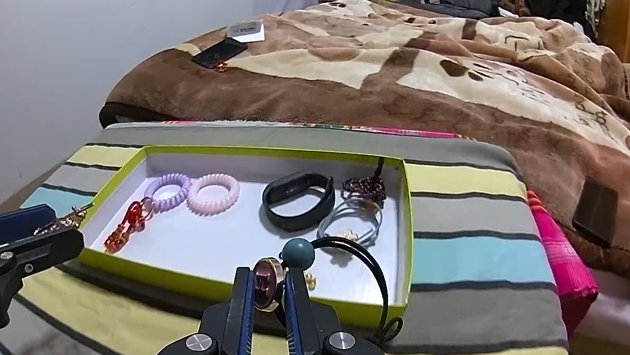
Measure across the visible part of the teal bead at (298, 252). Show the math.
Actual size ≈ 1.3 cm
Opposite edges: (282, 250), (314, 255)
Size in pixels = sqrt((314 - 282)^2 + (255 - 250)^2) = 32 px
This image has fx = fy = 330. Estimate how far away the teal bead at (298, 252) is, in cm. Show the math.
Distance = focal length * actual size / size in pixels = 330 * 1.3 / 32 = 13.4 cm
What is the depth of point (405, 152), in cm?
33.1
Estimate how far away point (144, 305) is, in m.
0.226
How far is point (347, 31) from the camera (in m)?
0.927
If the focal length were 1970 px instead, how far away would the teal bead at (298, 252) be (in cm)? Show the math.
Distance = focal length * actual size / size in pixels = 1970 * 1.3 / 32 = 80.0 cm
